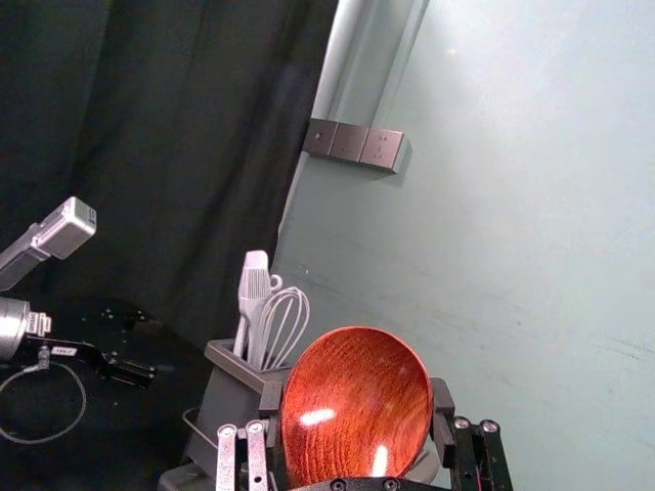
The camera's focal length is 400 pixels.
Quick one: depth of the point at (157, 420)?
I'd estimate 514 millimeters.
What distance is the point at (407, 335) from the camera at?
Its depth is about 881 millimeters.
How far from the point at (437, 170) is the point at (515, 17)?
Estimated: 347 millimeters.
Estimate how far the point at (157, 420) lies from the point at (166, 137) in the physical scene.
My estimate is 581 millimeters.
